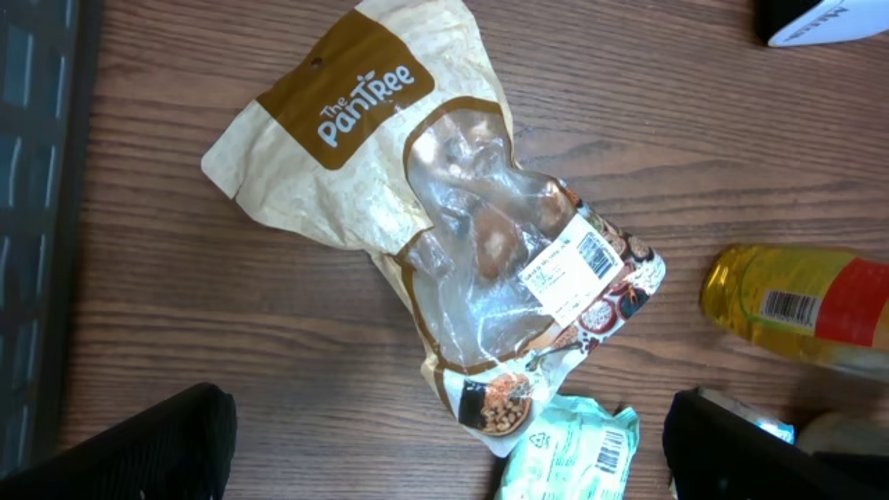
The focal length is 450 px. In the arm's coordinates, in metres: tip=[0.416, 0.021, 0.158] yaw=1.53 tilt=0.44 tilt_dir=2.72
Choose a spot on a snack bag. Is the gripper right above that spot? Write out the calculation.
Snack bag: pixel (363, 160)
Going straight down, the gripper lands at: (393, 294)
Offset right in the image ~ -0.017 m
Offset up in the image ~ 0.067 m
Image right, in the arm's axes = (cos(yaw), sin(yaw)) = (cos(1.53), sin(1.53)) = (0.041, 0.999)
Image up, in the arm's axes = (-sin(yaw), cos(yaw)) = (-0.999, 0.041)
Move = offset right * image right + offset up * image up = -0.017 * (0.041, 0.999) + 0.067 * (-0.999, 0.041) = (-0.068, -0.014) m
New position = tip + move = (0.416, 0.021) + (-0.068, -0.014) = (0.348, 0.007) m
Distance to move = sqrt((-0.068)**2 + (-0.014)**2) = 0.069 m
Lined up (within 0.02 m)? 0.069 >= 0.02, so no
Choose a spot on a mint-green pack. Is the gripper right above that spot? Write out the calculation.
Mint-green pack: pixel (575, 450)
Going straight down, the gripper lands at: (393, 294)
Offset right in the image ~ 0.104 m
Offset up in the image ~ -0.089 m
Image right, in the arm's axes = (cos(yaw), sin(yaw)) = (cos(1.53), sin(1.53)) = (0.041, 0.999)
Image up, in the arm's axes = (-sin(yaw), cos(yaw)) = (-0.999, 0.041)
Move = offset right * image right + offset up * image up = 0.104 * (0.041, 0.999) + (-0.089) * (-0.999, 0.041) = (0.093, 0.100) m
New position = tip + move = (0.416, 0.021) + (0.093, 0.100) = (0.509, 0.121) m
Distance to move = sqrt(0.093**2 + 0.100**2) = 0.137 m
Lined up (within 0.02 m)? 0.137 >= 0.02, so no
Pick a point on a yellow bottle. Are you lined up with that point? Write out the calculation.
Yellow bottle: pixel (798, 297)
Going straight down, the gripper lands at: (393, 294)
Offset right in the image ~ 0.202 m
Offset up in the image ~ 0.005 m
Image right, in the arm's axes = (cos(yaw), sin(yaw)) = (cos(1.53), sin(1.53)) = (0.041, 0.999)
Image up, in the arm's axes = (-sin(yaw), cos(yaw)) = (-0.999, 0.041)
Move = offset right * image right + offset up * image up = 0.202 * (0.041, 0.999) + 0.005 * (-0.999, 0.041) = (0.003, 0.202) m
New position = tip + move = (0.416, 0.021) + (0.003, 0.202) = (0.419, 0.223) m
Distance to move = sqrt(0.003**2 + 0.202**2) = 0.202 m
Lined up (within 0.02 m)? 0.202 >= 0.02, so no
